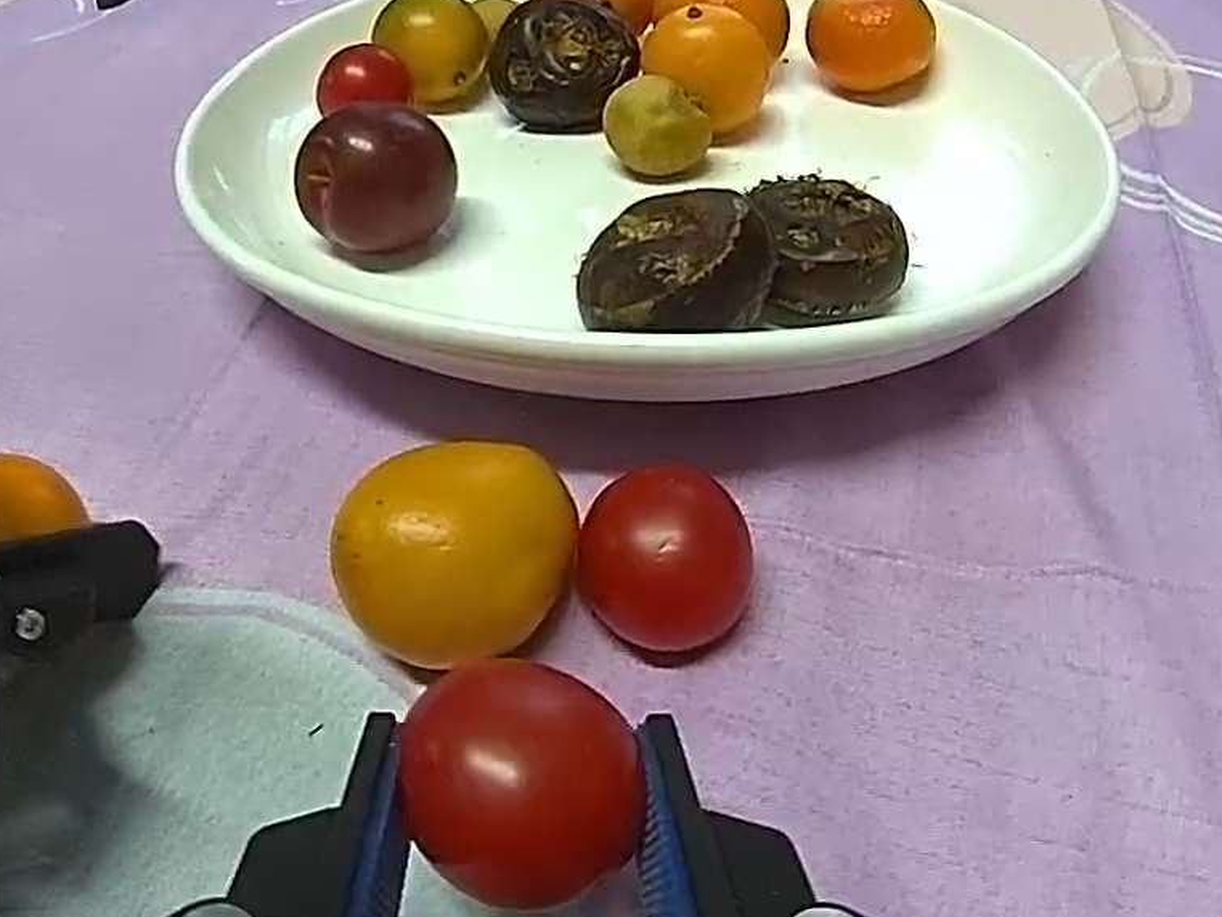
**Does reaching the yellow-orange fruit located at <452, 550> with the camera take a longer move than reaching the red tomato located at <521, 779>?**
yes

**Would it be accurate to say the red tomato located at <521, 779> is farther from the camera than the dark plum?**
no

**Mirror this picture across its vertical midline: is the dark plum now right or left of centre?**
right

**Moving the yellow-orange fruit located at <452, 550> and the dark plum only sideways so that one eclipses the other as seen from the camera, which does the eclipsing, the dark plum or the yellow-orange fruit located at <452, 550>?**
the yellow-orange fruit

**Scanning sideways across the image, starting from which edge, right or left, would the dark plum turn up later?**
right

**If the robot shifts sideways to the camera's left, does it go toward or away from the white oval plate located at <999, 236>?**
away from

